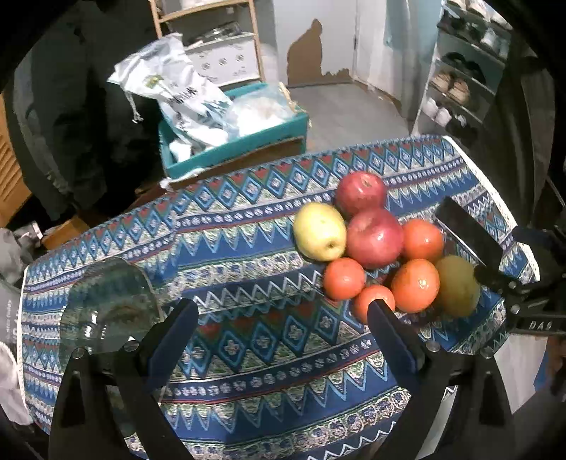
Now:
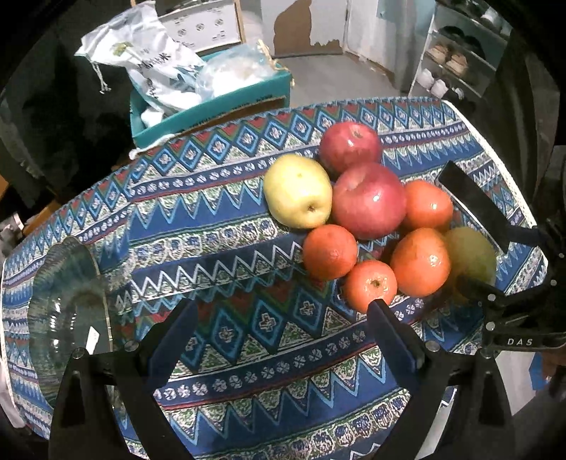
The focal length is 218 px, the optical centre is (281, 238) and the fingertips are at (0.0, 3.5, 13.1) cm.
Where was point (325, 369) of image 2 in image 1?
[340, 369]
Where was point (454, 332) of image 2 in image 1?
[445, 341]
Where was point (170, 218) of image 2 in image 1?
[214, 248]
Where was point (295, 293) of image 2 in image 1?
[316, 310]
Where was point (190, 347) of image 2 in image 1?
[233, 352]
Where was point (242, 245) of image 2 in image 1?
[275, 272]
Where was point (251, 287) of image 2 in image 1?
[283, 305]
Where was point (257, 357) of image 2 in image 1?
[286, 359]
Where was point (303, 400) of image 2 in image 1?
[322, 394]
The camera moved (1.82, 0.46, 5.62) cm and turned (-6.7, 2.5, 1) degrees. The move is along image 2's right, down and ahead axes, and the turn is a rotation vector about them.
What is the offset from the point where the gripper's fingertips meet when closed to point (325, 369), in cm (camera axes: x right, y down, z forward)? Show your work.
Match in image 1: (340, 369)
Lens distortion: too large to triangulate
Estimated depth ≈ 15.6 cm
Right of the camera ≈ 3.7 cm
Down from the camera ≈ 11.0 cm
Offset = (right, down, depth) - fingertips = (3.7, 11.0, 15.6) - (0.0, 3.5, 13.1) = (3.7, 7.5, 2.5) cm
Between the fingers? no
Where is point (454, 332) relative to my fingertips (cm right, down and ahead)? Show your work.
Match in image 1: (445, 341)
Lens distortion: large, but it has little effect on this depth
Corrected for the turn = (445, 341) rotated by (6.7, -2.5, -1) degrees = (425, 306)
Parallax in x = 425 - 454 = -29 px
Pixels from centre = 425 - 281 = 144 px
Depth = (focal length × move right - pixels from centre × move ahead) / parallax = (218 × 1.82 - 144 × 5.62) / (-29) = (396.76 - 809.28) / (-29) = -412.52 / (-29) = 14.2 cm
Right of the camera ≈ 16.3 cm
Down from the camera ≈ 8.9 cm
Offset = (right, down, depth) - fingertips = (16.3, 8.9, 14.2) - (0.0, 3.5, 13.1) = (16.3, 5.4, 1.1) cm
Between the fingers? no
